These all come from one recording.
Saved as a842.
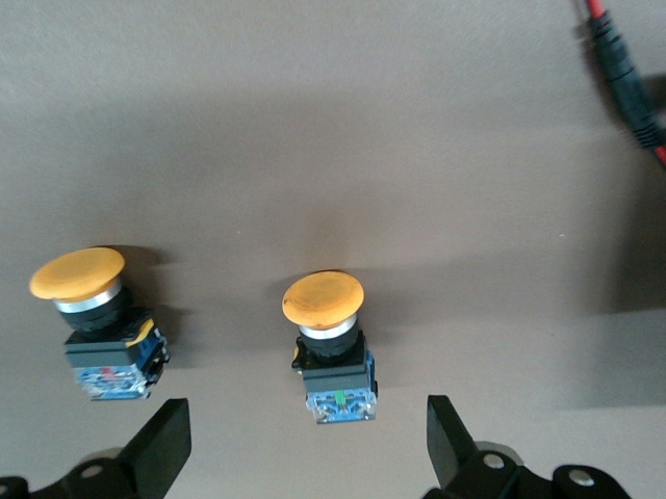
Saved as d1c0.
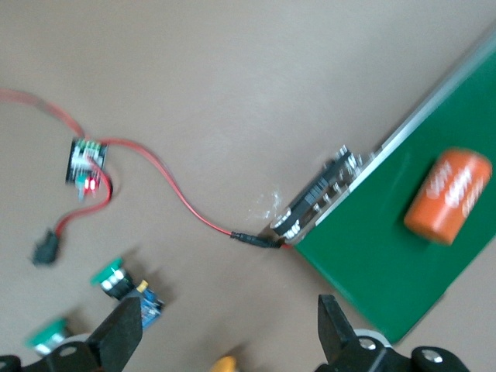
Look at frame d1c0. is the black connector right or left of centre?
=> Left.
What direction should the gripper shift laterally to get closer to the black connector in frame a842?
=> Right.
